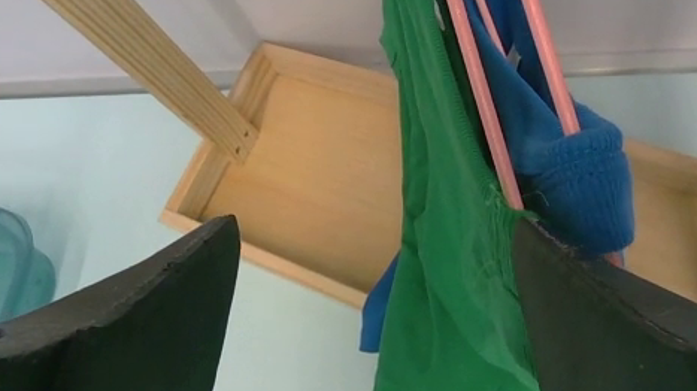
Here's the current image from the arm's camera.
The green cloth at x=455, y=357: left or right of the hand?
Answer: Right
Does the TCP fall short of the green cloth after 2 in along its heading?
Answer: Yes
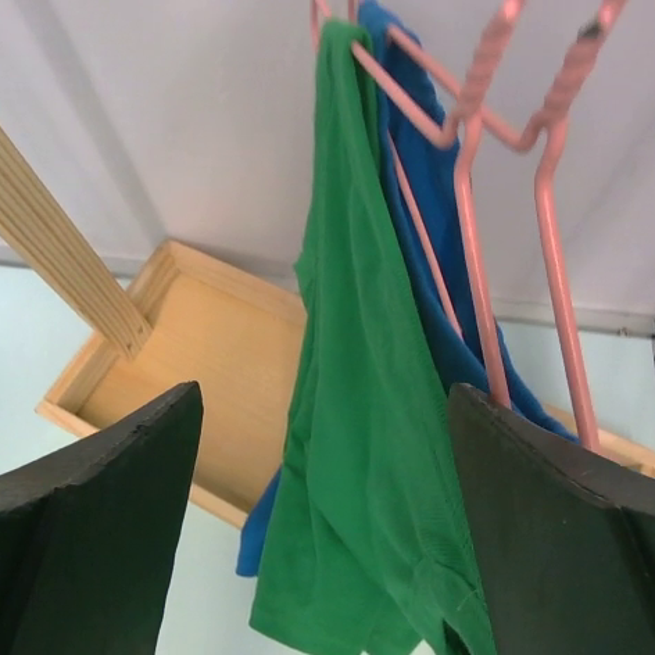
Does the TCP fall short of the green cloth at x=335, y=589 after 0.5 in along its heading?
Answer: Yes
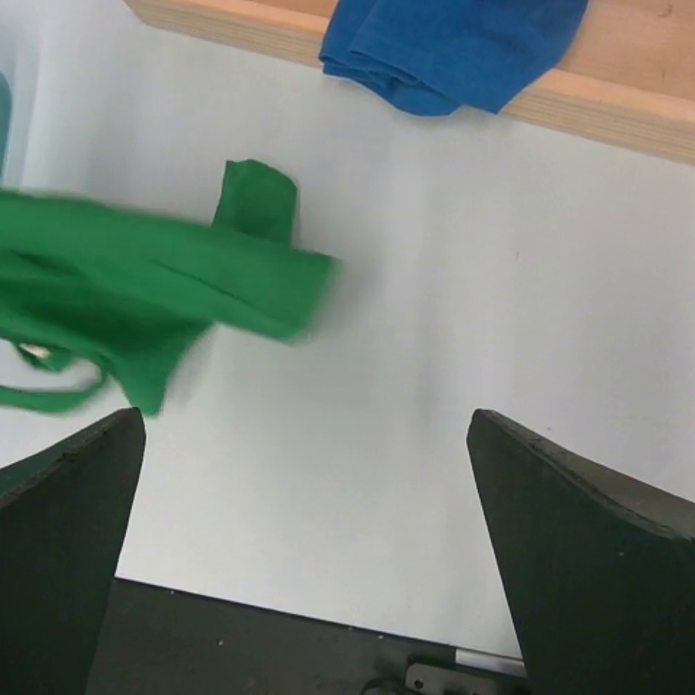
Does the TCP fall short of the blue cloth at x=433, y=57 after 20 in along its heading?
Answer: No
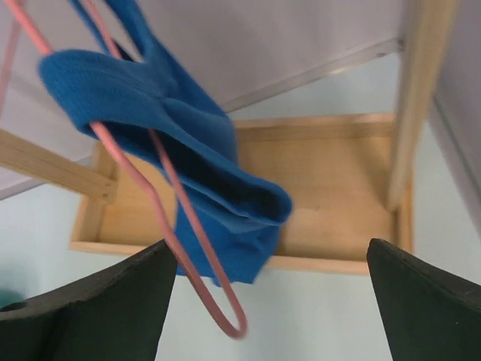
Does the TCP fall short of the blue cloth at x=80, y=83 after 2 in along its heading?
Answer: No
